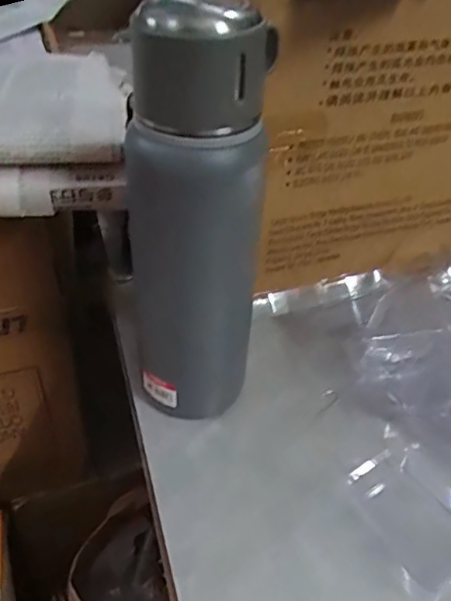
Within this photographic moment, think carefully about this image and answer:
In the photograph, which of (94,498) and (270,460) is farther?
(94,498)

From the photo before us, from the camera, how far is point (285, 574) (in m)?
0.339

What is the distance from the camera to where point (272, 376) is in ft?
1.484

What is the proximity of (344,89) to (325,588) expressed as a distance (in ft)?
1.112

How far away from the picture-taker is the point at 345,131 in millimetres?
436

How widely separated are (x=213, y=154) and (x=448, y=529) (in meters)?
0.275

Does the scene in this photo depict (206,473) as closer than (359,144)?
Yes

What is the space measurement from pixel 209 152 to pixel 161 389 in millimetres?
186

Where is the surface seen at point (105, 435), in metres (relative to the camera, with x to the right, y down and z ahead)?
(-0.153, 0.171, 0.703)

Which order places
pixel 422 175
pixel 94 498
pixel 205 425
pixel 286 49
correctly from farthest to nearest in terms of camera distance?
pixel 94 498 → pixel 422 175 → pixel 205 425 → pixel 286 49

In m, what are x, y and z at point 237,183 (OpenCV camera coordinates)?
(0.006, -0.065, 0.305)

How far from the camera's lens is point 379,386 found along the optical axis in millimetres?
441

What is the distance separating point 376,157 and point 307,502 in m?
0.281

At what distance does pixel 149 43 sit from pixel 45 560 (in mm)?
724

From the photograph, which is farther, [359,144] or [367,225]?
[367,225]

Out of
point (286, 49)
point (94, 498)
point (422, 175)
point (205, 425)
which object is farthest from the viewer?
point (94, 498)

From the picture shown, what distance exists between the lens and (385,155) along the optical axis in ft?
1.527

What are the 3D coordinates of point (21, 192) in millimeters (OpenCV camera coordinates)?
(-141, -74, 377)

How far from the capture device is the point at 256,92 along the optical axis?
28.0 centimetres

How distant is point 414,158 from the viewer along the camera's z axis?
0.478m

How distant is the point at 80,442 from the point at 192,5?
56.4cm

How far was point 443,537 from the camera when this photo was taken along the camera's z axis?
0.353 metres

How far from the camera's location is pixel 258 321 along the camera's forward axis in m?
0.478
